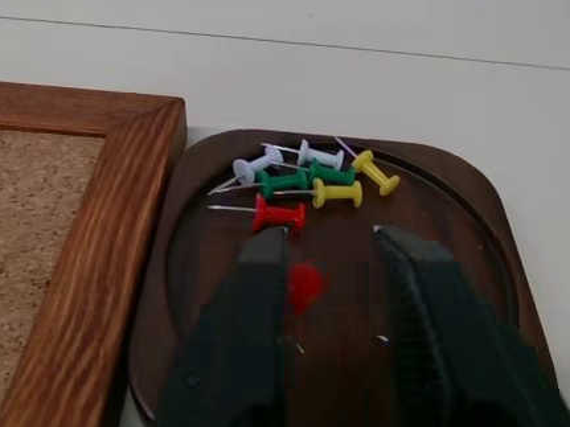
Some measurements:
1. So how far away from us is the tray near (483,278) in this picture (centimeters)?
13.1
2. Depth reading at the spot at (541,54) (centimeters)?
22.0
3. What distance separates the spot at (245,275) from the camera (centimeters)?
7.8
